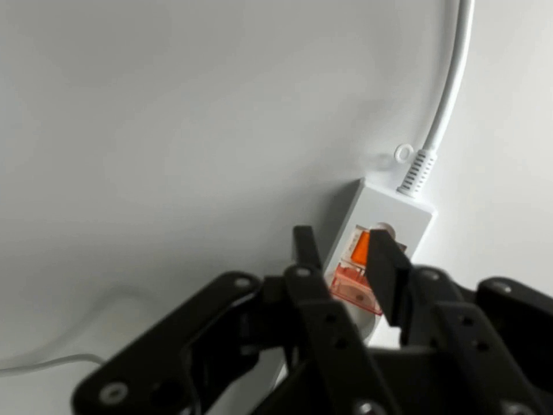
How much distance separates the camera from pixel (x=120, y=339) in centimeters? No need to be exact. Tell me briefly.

The scene depth at pixel (x=120, y=339) is 36 centimetres.

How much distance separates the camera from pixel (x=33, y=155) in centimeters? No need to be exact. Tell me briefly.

The scene depth at pixel (x=33, y=155) is 35 centimetres.

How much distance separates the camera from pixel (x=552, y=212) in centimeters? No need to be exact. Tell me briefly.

The scene depth at pixel (x=552, y=212) is 27 centimetres.

